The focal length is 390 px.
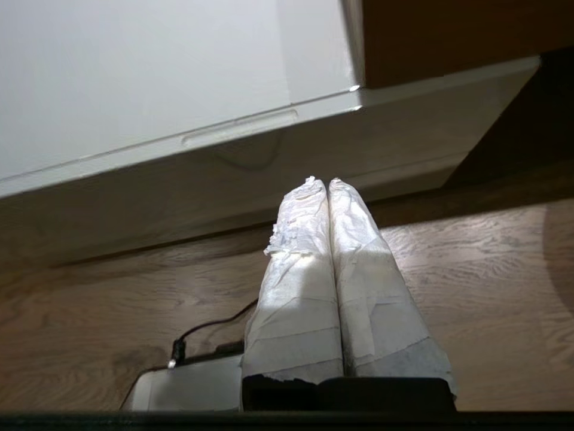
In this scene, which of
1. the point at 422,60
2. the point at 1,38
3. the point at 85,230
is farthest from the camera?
the point at 85,230

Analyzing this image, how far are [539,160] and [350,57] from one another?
0.695m

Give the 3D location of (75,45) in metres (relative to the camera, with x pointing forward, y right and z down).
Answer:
(0.433, -0.238, -0.191)

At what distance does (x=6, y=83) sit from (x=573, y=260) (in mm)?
1030

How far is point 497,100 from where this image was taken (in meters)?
0.386

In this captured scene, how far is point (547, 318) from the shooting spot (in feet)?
2.599

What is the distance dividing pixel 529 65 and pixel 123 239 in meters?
0.736

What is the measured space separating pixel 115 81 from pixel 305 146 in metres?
0.217

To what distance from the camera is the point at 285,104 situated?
1.202 feet

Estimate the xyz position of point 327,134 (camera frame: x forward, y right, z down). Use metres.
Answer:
(0.405, 0.043, -0.085)

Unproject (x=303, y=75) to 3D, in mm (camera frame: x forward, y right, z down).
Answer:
(365, 16, -133)

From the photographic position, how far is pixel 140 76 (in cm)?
40.7

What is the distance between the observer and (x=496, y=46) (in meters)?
0.301

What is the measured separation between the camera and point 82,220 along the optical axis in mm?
581

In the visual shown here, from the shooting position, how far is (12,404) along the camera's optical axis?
3.408 ft

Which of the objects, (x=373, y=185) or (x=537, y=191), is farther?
(x=537, y=191)

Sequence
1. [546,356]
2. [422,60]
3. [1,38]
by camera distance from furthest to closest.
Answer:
[546,356], [1,38], [422,60]

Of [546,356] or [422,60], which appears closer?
[422,60]

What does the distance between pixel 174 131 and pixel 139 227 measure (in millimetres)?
355

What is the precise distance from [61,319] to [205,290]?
1.420ft

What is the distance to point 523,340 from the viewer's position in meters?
0.796

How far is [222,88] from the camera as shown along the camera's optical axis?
38.4 cm
